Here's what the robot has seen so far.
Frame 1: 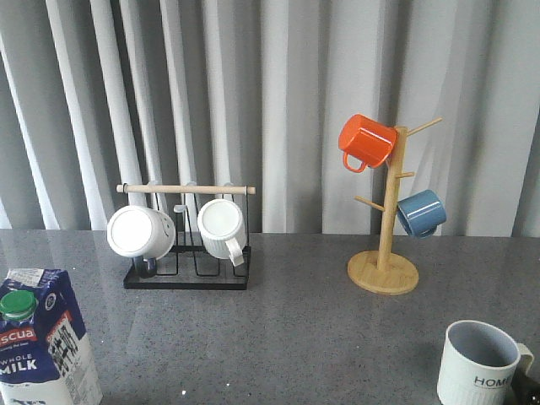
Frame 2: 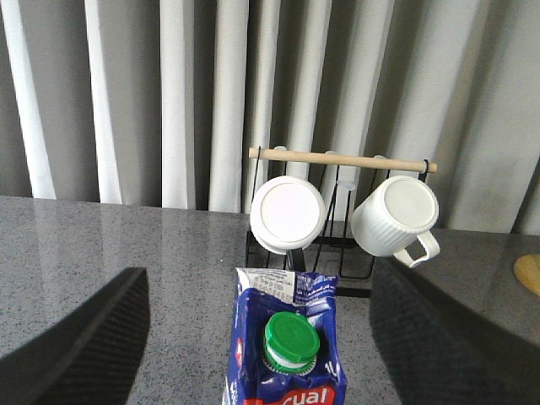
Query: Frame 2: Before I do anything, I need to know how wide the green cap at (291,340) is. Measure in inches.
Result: around 1.2 inches
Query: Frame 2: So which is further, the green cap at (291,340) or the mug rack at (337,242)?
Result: the mug rack
